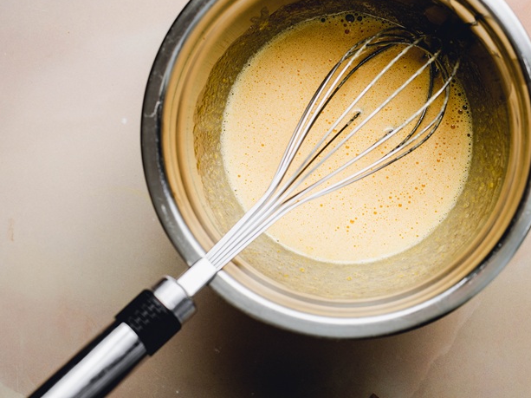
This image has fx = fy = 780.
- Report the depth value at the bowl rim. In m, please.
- approximately 0.364 metres
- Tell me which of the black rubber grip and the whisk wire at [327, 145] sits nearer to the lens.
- the black rubber grip
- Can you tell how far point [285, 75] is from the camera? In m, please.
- approximately 0.440 metres
